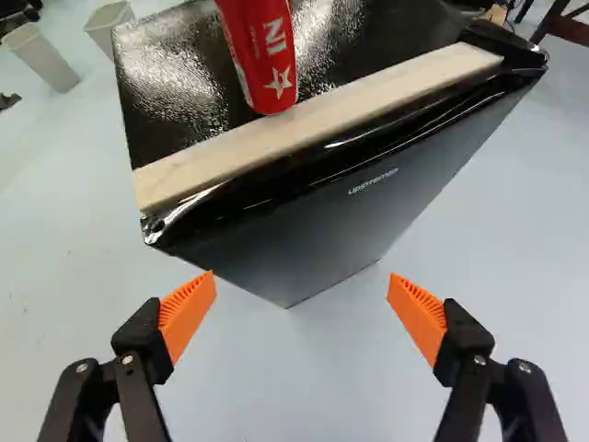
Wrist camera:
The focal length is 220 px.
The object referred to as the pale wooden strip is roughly 43 cm long.
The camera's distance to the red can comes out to 19 cm.
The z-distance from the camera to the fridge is 28 cm.
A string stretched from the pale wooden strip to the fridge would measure 10 cm.
